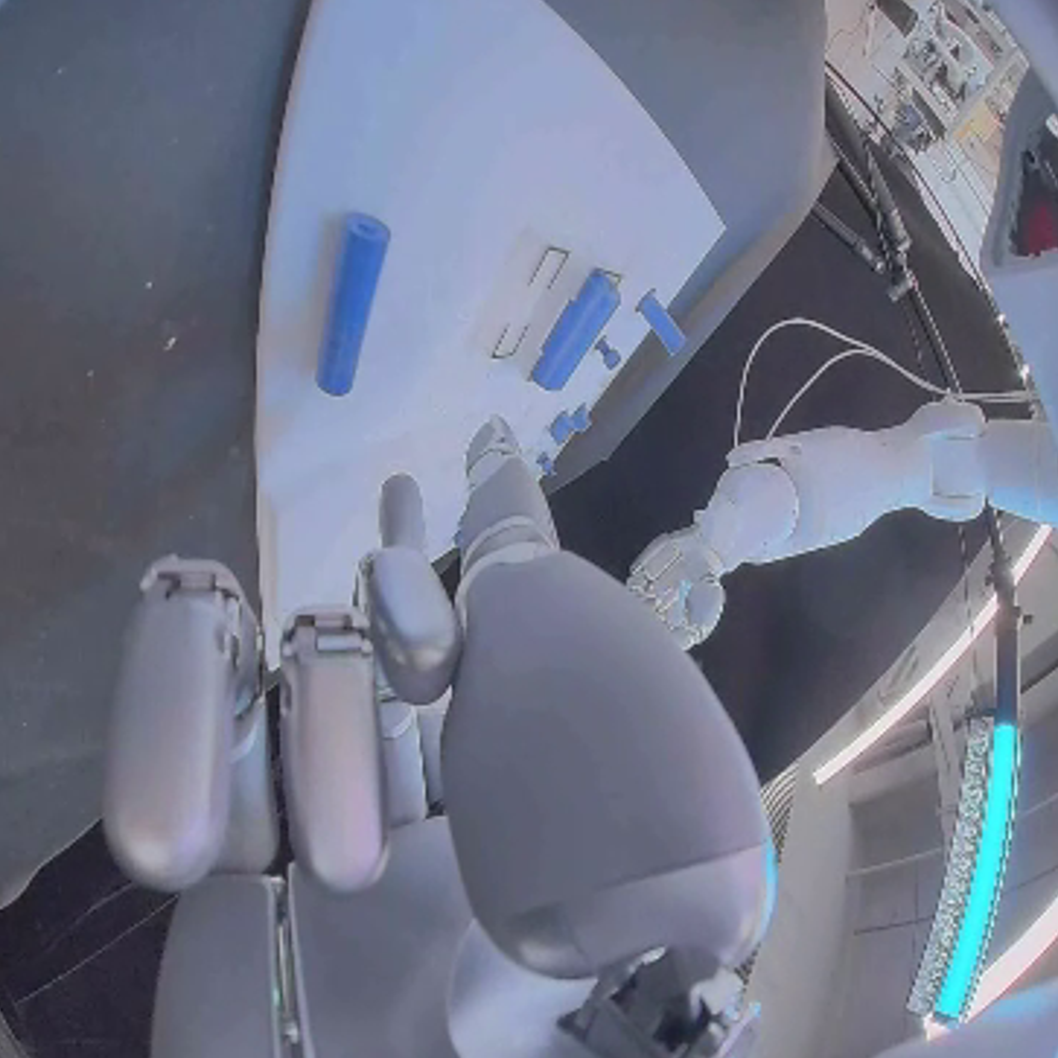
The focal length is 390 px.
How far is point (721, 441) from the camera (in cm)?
66.1
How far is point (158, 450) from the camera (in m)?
0.10
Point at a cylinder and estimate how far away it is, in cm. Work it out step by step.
Position in the image: (351, 304)
Edge pixels: (326, 390), (369, 218)
Size in the image = sqrt((369 - 326)^2 + (390 - 218)^2) = 177 px
Physical size: about 4.9 cm
Depth = focal length * physical size / size in the image = 390 * 4.9 / 177 = 10.8 cm
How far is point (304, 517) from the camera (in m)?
0.19
